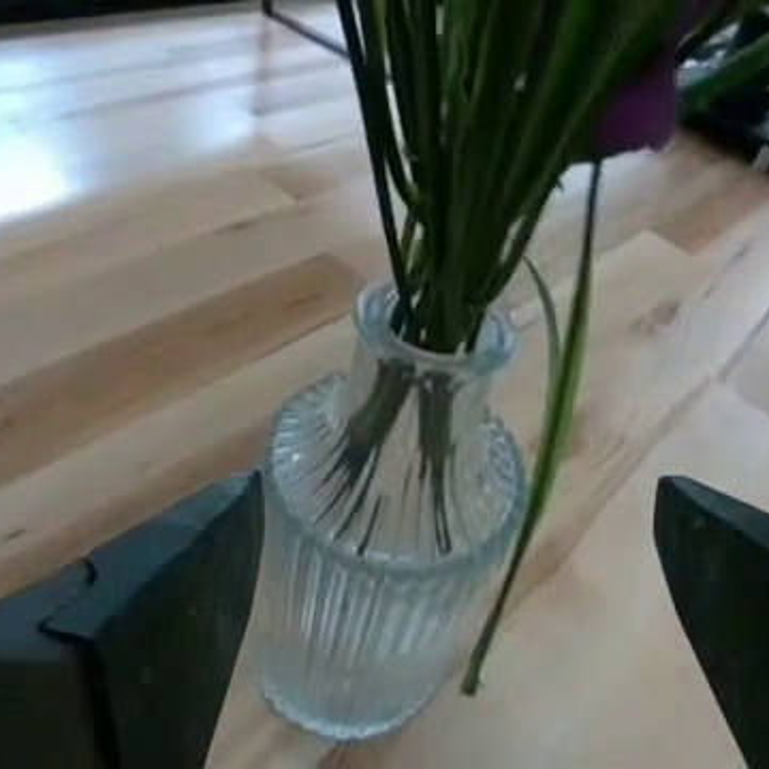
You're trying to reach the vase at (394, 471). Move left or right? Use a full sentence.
Compared with the jaws, the vase at (394, 471) is off to the left.
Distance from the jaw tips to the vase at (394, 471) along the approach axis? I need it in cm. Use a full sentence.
For the fingertips to be even with the vase at (394, 471), the arm must advance 2.5 cm.
